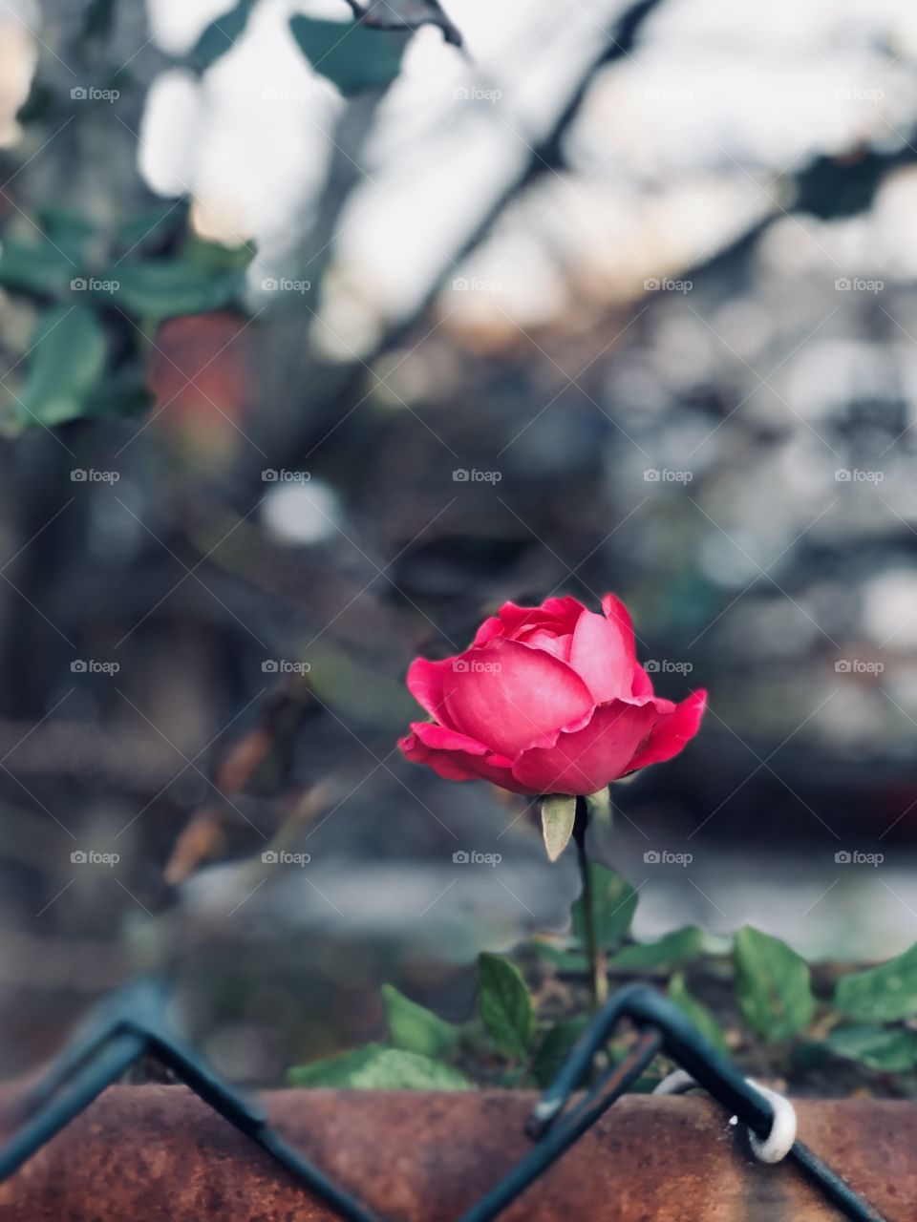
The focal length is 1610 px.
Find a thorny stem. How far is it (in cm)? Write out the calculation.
Position in the image: (588, 911)
Endpoints: (579, 798), (598, 1006)
Size in pixels = √((598 − 579)² + (1006 − 798)²) = 209 px
True size ≈ 5.2 cm
Distance from the camera = focal length × true size ÷ size in pixels = 1610 × 5.2 ÷ 209 = 40.1 cm
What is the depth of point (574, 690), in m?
0.356
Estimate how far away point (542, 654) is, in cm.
35.5
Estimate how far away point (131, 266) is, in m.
0.481
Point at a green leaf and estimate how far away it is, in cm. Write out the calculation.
Position in the image: (378, 1070)
Endpoints: (290, 1070), (471, 1083)
Size in pixels = √((471 − 290)² + (1083 − 1070)²) = 181 px
True size ≈ 4.5 cm
Distance from the camera = focal length × true size ÷ size in pixels = 1610 × 4.5 ÷ 181 = 40.0 cm
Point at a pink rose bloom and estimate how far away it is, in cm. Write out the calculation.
Position in the image: (545, 704)
Endpoints: (423, 706), (704, 697)
Size in pixels = √((704 − 423)² + (706 − 697)²) = 281 px
True size ≈ 6.3 cm
Distance from the camera = focal length × true size ÷ size in pixels = 1610 × 6.3 ÷ 281 = 36.1 cm
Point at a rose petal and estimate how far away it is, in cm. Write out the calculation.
Position in the image: (515, 697)
Endpoints: (444, 694), (593, 702)
Size in pixels = √((593 − 444)² + (702 − 694)²) = 149 px
True size ≈ 3.3 cm
Distance from the camera = focal length × true size ÷ size in pixels = 1610 × 3.3 ÷ 149 = 35.7 cm
